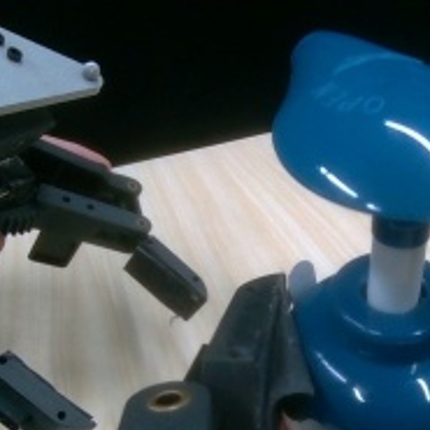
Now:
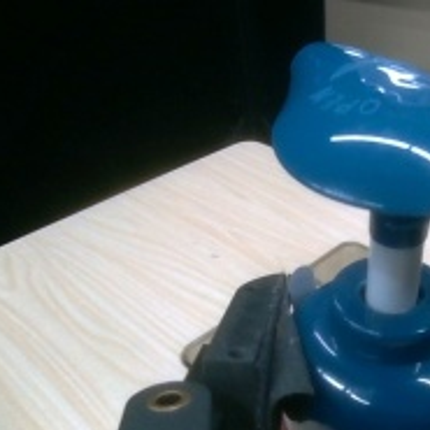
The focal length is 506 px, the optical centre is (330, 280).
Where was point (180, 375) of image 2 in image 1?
out of view
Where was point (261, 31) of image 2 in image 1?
out of view
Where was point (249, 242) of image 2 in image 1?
out of view
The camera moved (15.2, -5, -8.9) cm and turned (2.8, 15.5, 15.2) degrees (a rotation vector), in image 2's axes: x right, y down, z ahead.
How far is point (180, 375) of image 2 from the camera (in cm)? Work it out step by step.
Same point in image 1: out of view, so can't triangulate
Estimated depth ≈ 38.2 cm
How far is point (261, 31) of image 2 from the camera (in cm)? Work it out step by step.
Same point in image 1: out of view, so can't triangulate
Estimated depth ≈ 141.1 cm
